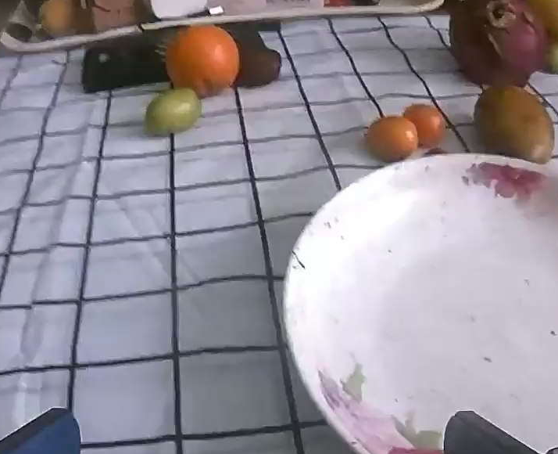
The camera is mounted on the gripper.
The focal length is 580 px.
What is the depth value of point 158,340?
25.2 centimetres
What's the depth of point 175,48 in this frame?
38.6 centimetres
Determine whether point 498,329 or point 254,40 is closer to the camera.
Point 498,329
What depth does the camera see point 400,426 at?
21.0 centimetres
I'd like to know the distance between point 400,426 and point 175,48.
29.1 centimetres
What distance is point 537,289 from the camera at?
26.4 centimetres
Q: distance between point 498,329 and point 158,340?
15.3 centimetres
